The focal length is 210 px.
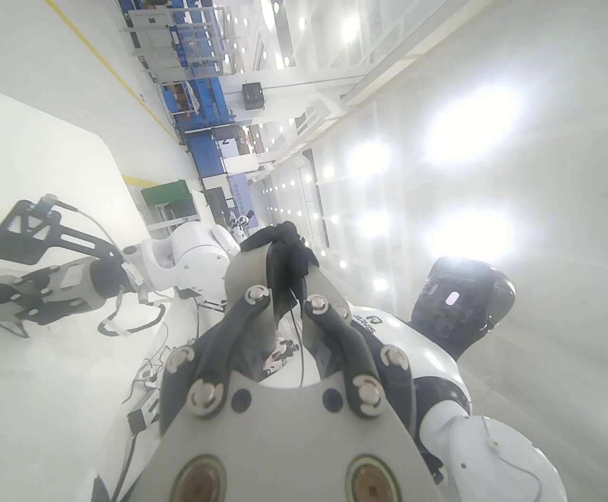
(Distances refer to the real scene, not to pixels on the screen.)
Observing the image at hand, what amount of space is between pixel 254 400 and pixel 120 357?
51.7cm

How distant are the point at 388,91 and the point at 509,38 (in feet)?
4.517

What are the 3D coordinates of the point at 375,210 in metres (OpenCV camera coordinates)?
(1.530, -0.705, 3.876)

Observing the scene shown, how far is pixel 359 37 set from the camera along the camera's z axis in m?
3.327

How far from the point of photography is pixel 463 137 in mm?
2014

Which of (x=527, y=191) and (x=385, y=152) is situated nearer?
(x=527, y=191)

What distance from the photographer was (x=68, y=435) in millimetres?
286

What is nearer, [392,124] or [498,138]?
[498,138]

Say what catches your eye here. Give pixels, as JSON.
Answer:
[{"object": "thin black zip tie", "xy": [294, 317]}]

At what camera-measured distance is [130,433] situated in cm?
117.9

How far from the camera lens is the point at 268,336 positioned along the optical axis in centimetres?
10.0

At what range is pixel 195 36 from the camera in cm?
437.0

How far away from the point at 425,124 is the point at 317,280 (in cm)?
315.5

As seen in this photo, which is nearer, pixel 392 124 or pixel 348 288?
pixel 392 124

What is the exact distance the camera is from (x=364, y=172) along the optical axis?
385.0 cm

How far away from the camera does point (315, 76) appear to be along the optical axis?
3.666 m

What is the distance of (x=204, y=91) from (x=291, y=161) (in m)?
2.892

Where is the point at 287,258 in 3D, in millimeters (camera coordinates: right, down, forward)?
(-3, 6, 129)
